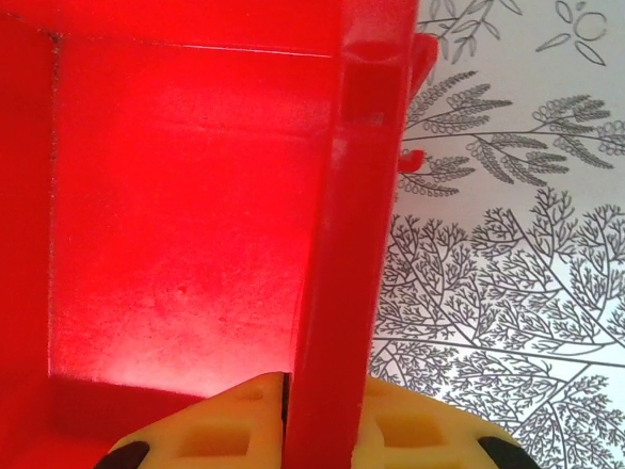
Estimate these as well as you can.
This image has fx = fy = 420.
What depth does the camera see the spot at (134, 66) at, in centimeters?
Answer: It's 12.3 centimeters away.
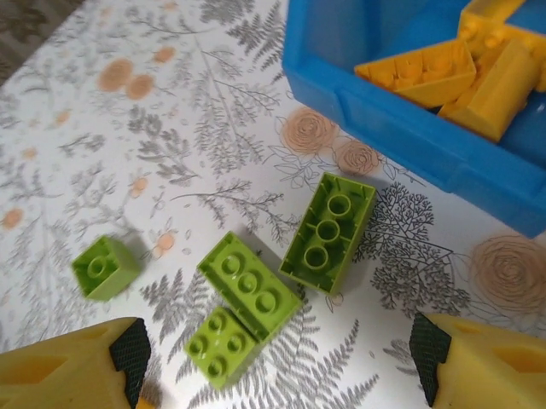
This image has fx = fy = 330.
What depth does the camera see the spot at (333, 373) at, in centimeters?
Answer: It's 17.6 centimeters away.
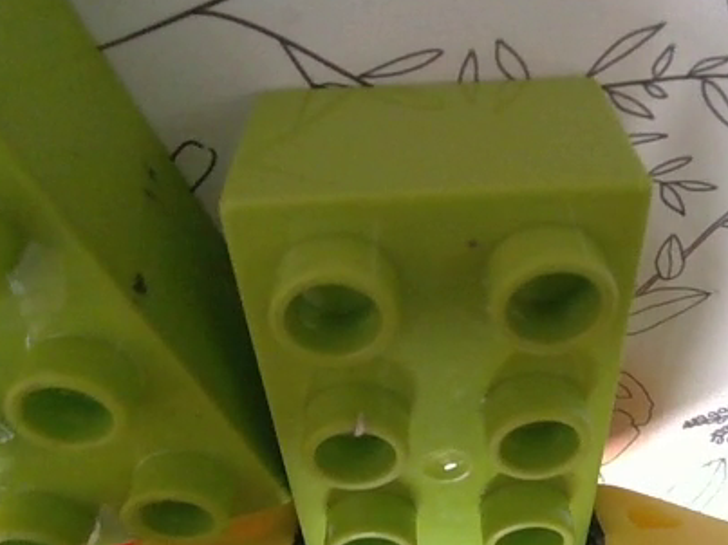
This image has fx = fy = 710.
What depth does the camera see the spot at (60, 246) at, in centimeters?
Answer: It's 5.4 centimeters away.
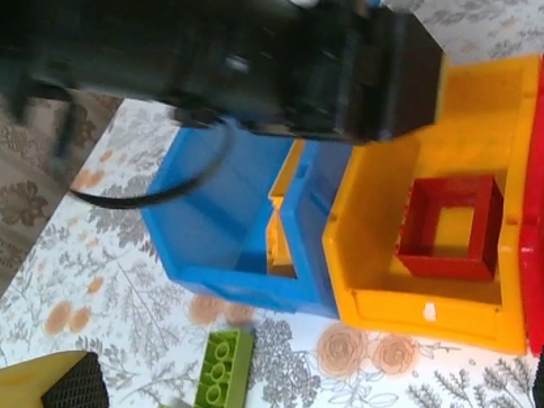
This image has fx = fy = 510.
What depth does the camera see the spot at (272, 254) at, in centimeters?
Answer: It's 41.6 centimeters away.
